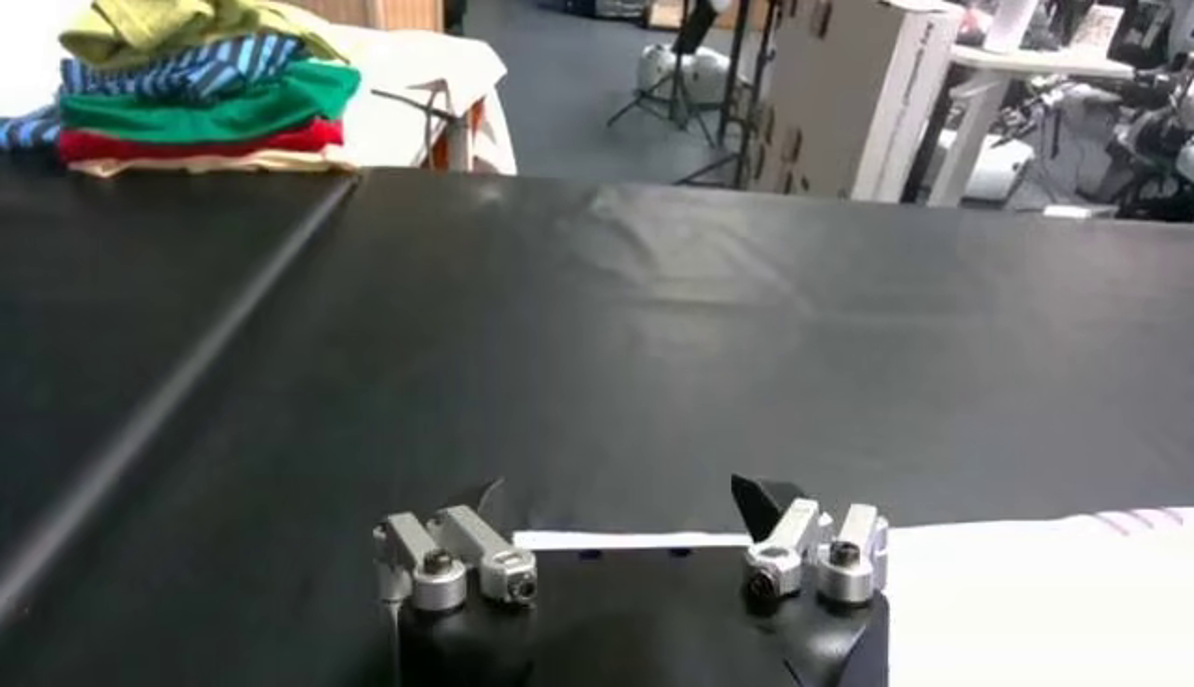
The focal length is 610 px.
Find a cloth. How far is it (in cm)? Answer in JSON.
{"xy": [280, 103], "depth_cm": 52.4}
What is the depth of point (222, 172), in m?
0.530
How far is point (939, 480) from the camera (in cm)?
30.4
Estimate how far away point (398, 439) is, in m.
0.301
